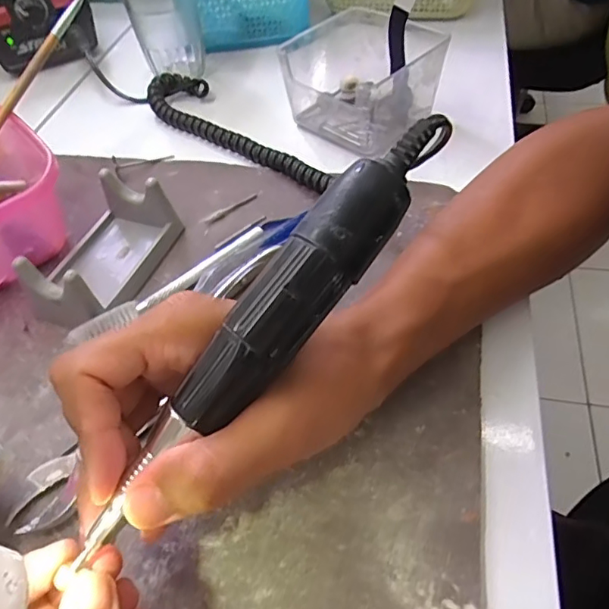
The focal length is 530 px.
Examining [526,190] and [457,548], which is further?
[526,190]

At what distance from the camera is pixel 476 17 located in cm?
54.6

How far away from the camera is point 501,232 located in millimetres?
265

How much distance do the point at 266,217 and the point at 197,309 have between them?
180 millimetres

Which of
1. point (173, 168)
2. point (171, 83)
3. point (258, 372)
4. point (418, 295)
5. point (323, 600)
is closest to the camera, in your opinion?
point (258, 372)

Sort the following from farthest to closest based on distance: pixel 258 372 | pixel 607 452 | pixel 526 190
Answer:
1. pixel 607 452
2. pixel 526 190
3. pixel 258 372

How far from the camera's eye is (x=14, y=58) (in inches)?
19.90

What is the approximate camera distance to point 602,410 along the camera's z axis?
3.542 ft

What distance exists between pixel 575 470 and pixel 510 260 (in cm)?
93.5

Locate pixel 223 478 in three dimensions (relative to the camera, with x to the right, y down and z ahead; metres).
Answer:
(-0.025, 0.052, 0.159)

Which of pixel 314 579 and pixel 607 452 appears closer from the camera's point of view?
pixel 314 579

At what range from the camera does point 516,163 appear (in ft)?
0.958

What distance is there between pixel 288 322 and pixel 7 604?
102 millimetres

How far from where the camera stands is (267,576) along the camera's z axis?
215mm

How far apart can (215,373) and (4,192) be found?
0.294 meters

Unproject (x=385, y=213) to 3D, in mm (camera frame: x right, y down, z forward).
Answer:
(27, -30, 174)

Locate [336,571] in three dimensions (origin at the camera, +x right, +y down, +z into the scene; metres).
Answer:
(0.013, 0.109, 0.215)

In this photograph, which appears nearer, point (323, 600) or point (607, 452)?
point (323, 600)

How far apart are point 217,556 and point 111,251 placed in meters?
0.206

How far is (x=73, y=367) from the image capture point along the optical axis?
0.553 feet

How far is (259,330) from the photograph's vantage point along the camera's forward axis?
0.168 meters

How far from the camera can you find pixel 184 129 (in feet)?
1.426
